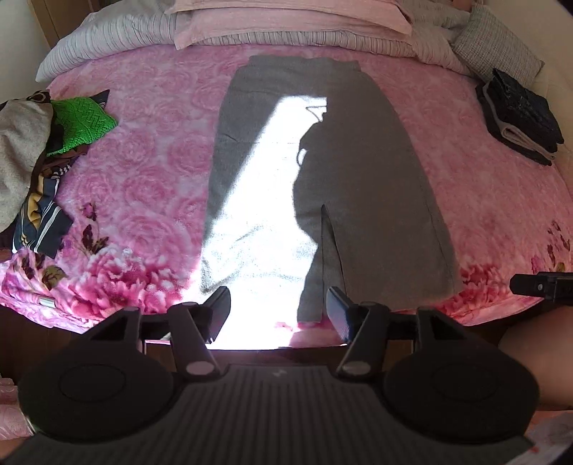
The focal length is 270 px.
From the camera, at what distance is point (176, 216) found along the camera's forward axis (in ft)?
1.440

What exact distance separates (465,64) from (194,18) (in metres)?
0.975

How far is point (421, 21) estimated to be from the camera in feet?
2.324

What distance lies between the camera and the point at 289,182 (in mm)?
479

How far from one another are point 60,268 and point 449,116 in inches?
40.55

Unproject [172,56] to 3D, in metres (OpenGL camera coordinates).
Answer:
(-0.337, 0.546, -0.678)

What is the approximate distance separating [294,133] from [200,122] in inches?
8.33

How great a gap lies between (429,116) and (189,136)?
0.625 meters

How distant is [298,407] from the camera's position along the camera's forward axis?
49 mm

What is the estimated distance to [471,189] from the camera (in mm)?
509

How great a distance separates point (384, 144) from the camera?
1.777 feet

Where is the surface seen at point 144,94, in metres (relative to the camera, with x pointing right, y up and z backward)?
(-0.364, 0.362, -0.598)

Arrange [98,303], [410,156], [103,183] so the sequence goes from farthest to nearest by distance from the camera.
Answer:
1. [410,156]
2. [103,183]
3. [98,303]

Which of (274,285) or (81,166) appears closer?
(274,285)

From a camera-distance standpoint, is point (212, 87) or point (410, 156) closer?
point (410, 156)

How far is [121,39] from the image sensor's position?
61.6 centimetres

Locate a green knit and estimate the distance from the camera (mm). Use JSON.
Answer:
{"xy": [81, 121], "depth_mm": 500}

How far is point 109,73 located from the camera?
2.133 ft

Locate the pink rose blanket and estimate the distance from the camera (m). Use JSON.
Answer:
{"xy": [143, 171], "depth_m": 0.480}
